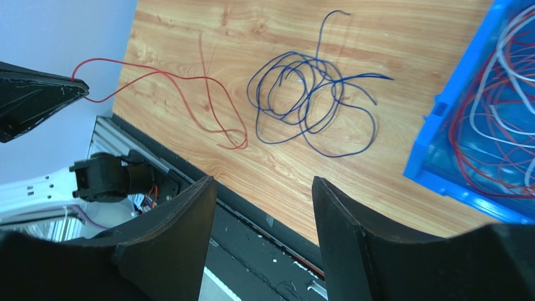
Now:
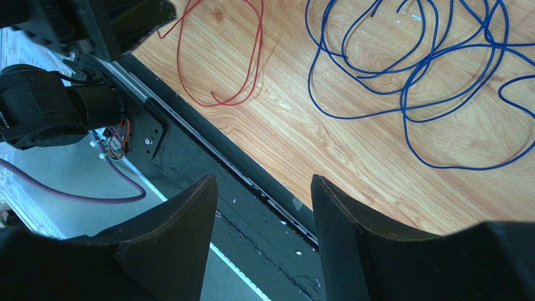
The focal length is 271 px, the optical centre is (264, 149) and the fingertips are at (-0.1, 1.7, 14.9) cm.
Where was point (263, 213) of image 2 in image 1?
[246, 233]
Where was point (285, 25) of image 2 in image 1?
[240, 103]
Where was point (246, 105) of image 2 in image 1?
[226, 155]
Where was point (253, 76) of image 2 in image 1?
[228, 136]
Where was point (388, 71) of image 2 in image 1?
[292, 110]
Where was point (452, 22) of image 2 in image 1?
[315, 78]
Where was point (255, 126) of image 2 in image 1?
[232, 167]
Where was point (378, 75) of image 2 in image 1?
[287, 113]
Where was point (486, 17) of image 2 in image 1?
[328, 71]
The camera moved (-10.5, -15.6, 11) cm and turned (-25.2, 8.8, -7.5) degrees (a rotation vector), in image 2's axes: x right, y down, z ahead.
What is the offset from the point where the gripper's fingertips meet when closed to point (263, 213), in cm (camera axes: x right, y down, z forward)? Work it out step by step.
In image 1: (246, 233)
Lens distortion: small
Corrected for the turn = (246, 233) rotated by (25.2, -8.8, 7.5) degrees = (201, 106)
Parallax in y = 106 − 213 = -107 px
Pixels from centre = 106 − 149 = -43 px
Depth = (focal length × move down − pixels from centre × move ahead) / parallax = (271 × (-15.6) − (-43) × 11) / (-107) = (-4227.6 − (-473)) / (-107) = -3754.6 / (-107) = 35.1 cm
Right of the camera ≈ 0.0 cm
Down from the camera ≈ 8.4 cm
From the fingertips = (right, down, depth) − fingertips = (0.0, 8.4, 35.1) − (-0.1, 1.7, 14.9) = (0.1, 6.7, 20.2) cm
Between the fingers? no
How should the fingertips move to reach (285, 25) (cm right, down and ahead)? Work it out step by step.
In image 1: (240, 103)
Lens distortion: small
Corrected for the turn = (240, 103) rotated by (25.2, -8.8, 7.5) degrees = (204, -50)
Parallax in x = 204 − 285 = -81 px
Pixels from centre = 204 − 264 = -60 px
Depth = (focal length × move right − pixels from centre × move ahead) / parallax = (271 × (-10.5) − (-60) × 11) / (-81) = (-2845.5 − (-660)) / (-81) = -2185.5 / (-81) = 27.0 cm
Right of the camera = (x − centre x) × depth / focal length = (285 − 264) × 27.0 / 271 = 2.1 cm
Down from the camera = (y − centre y) × depth / focal length = (25 − 149) × 27.0 / 271 = -12.4 cm
From the fingertips = (right, down, depth) − fingertips = (2.1, -12.4, 27.0) − (-0.1, 1.7, 14.9) = (2.2, -14.1, 12.1) cm
Between the fingers? no
